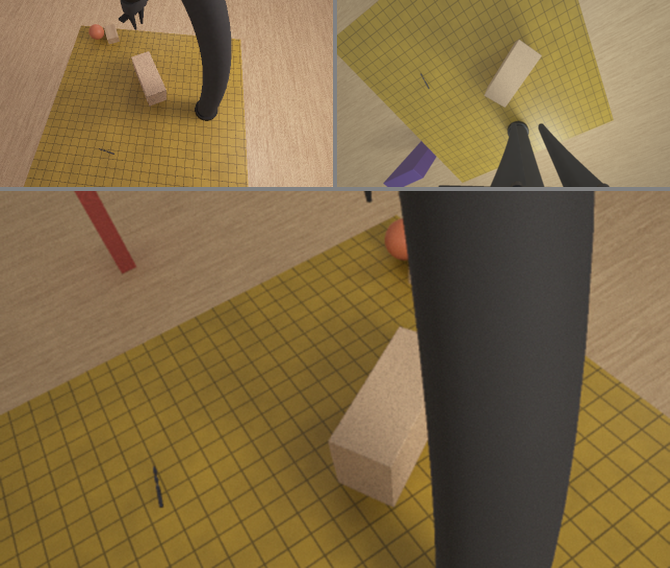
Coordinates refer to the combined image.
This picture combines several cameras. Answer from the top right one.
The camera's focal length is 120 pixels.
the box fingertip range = 24 centimeters
